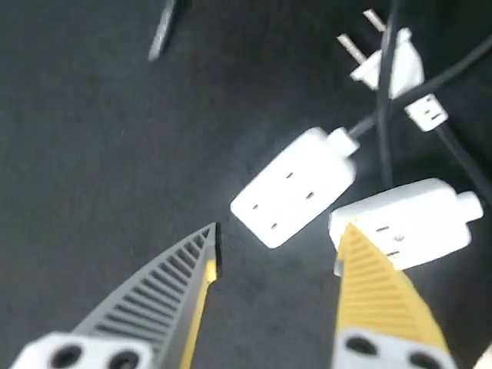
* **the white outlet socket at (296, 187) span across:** 0.031 m.
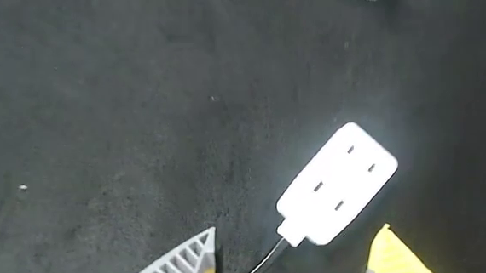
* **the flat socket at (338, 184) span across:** 0.030 m.
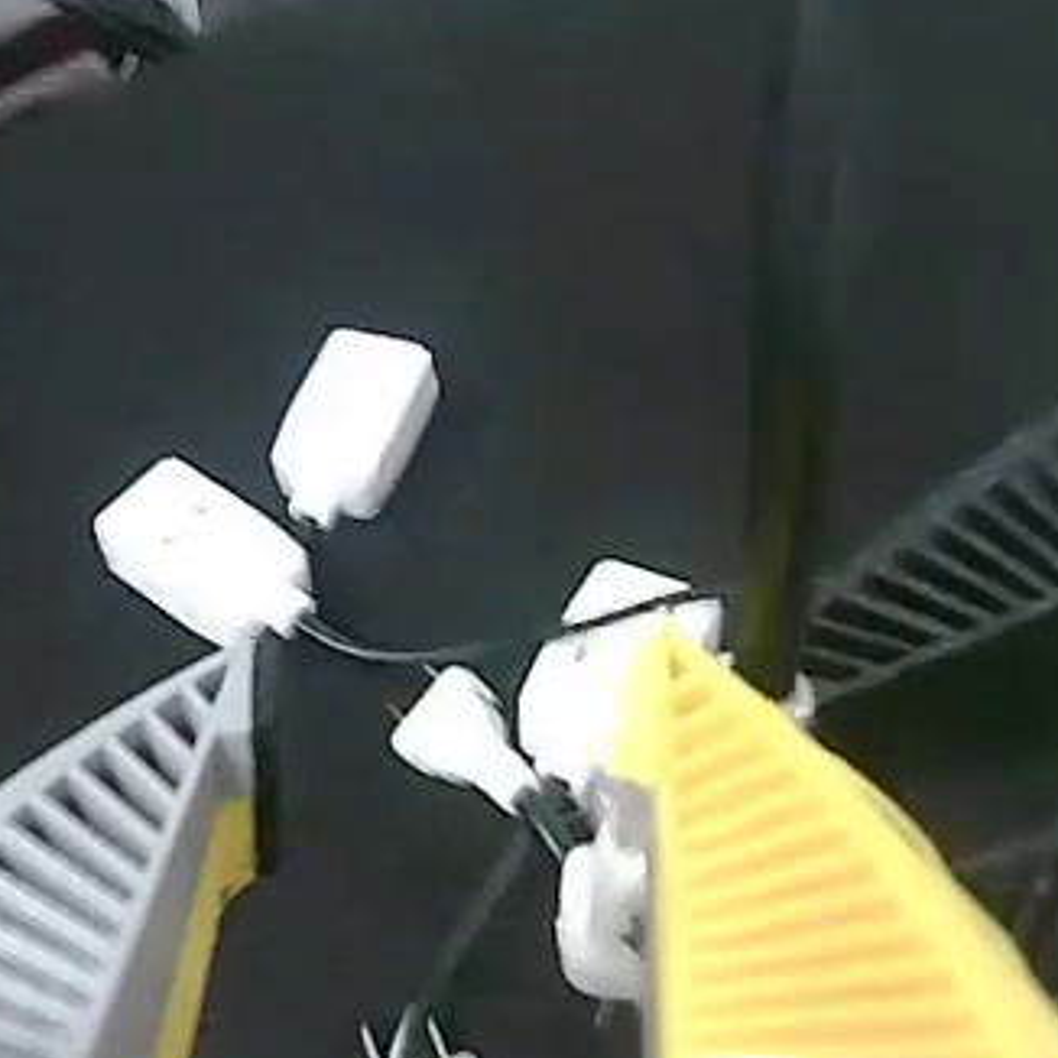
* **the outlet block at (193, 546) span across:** 0.034 m.
